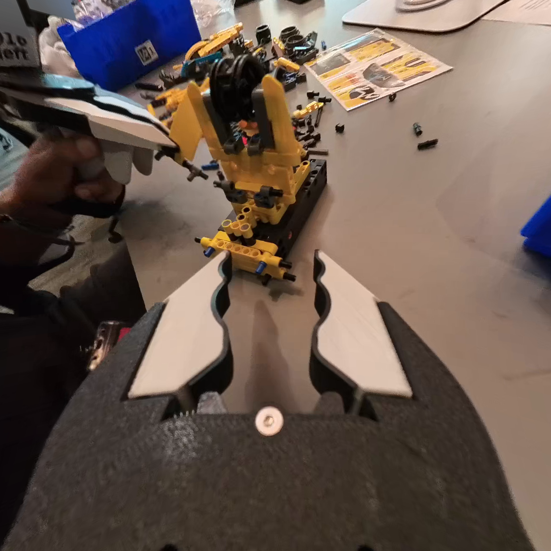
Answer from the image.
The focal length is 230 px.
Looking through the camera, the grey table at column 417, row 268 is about 16.7 centimeters away.
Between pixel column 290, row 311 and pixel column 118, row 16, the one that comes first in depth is pixel column 290, row 311.
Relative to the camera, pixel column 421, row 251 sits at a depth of 17.2 centimeters.
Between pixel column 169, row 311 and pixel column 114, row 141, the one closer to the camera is pixel column 169, row 311.
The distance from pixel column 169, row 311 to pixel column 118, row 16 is 70.4 centimeters.
